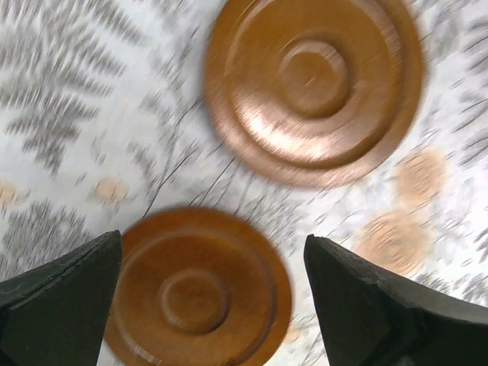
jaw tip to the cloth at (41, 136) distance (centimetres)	10.9
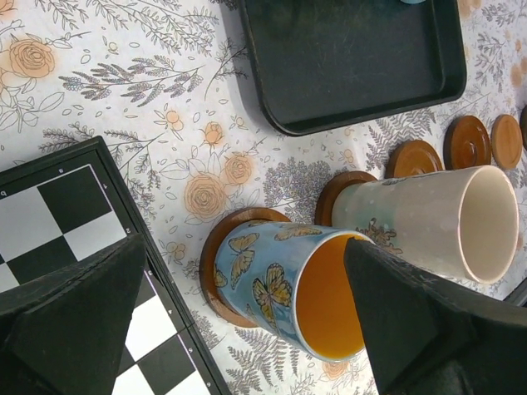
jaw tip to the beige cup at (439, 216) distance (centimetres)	18.3
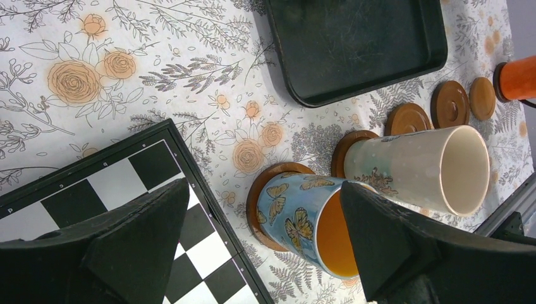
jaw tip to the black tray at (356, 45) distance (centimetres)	33.3
